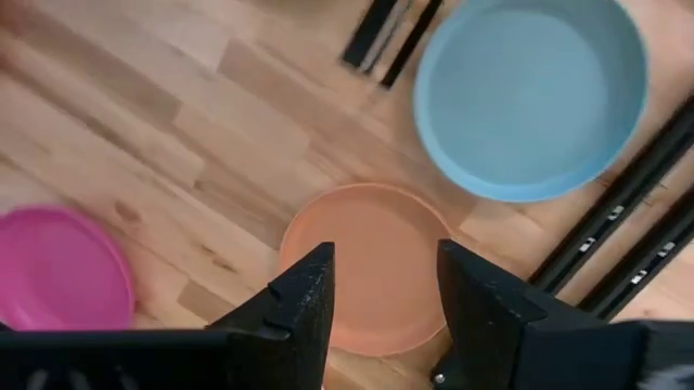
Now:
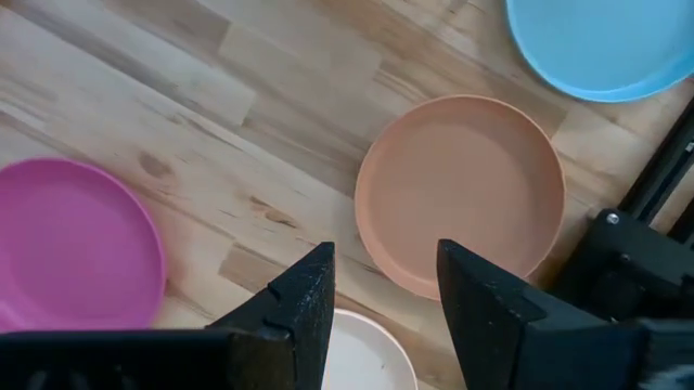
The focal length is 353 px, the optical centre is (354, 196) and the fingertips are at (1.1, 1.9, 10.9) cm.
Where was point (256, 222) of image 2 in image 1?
[205, 265]
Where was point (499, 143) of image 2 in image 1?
[410, 223]
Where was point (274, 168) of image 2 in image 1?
[219, 223]
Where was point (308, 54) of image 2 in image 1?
[247, 132]
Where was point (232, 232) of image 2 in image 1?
[187, 270]
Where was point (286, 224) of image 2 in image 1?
[228, 269]
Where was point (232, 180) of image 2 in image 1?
[186, 230]
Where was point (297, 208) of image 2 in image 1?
[237, 257]
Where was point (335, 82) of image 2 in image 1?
[269, 157]
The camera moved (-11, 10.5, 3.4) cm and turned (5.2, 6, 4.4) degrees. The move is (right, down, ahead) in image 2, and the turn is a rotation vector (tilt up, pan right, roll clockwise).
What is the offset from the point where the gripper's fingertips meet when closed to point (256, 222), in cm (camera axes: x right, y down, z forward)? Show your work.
Same point in image 1: (205, 265)
Lens distortion: small
Corrected for the turn = (205, 265) rotated by (-5.2, -6, -4.4) degrees = (162, 317)
Disparity in y = 317 - 222 = 95 px
Pixels from centre = 317 - 196 = 121 px
Depth = (focal length * move down - pixels from centre * move ahead) / disparity = (353 * 10.5 - 121 * 3.4) / 95 = (3706.5 - 411.4) / 95 = 3295.1 / 95 = 34.7 cm
Right of the camera = (x - centre x) * depth / focal length = (256 - 354) * 34.7 / 353 = -9.6 cm
Down from the camera = (y - centre y) * depth / focal length = (222 - 196) * 34.7 / 353 = 2.6 cm
From the fingertips = (right, down, depth) - fingertips = (-9.6, 2.6, 34.7) - (1.1, 1.9, 10.9) = (-10.7, 0.7, 23.8) cm
Between the fingers? no
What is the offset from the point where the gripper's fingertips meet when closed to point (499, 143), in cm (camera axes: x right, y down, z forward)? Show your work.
Same point in image 1: (410, 223)
Lens distortion: small
Corrected for the turn = (410, 223) rotated by (-5.2, -6, -4.4) degrees = (376, 252)
Disparity in x = 376 - 499 = -123 px
Pixels from centre = 376 - 354 = 22 px
Depth = (focal length * move right - pixels from centre * move ahead) / disparity = (353 * (-11) - 22 * 3.4) / (-123) = (-3883 - 74.8) / (-123) = -3957.8 / (-123) = 32.2 cm
Right of the camera = (x - centre x) * depth / focal length = (499 - 354) * 32.2 / 353 = 13.2 cm
Down from the camera = (y - centre y) * depth / focal length = (143 - 196) * 32.2 / 353 = -4.8 cm
From the fingertips = (right, down, depth) - fingertips = (13.2, -4.8, 32.2) - (1.1, 1.9, 10.9) = (12.1, -6.7, 21.3) cm
Between the fingers? no
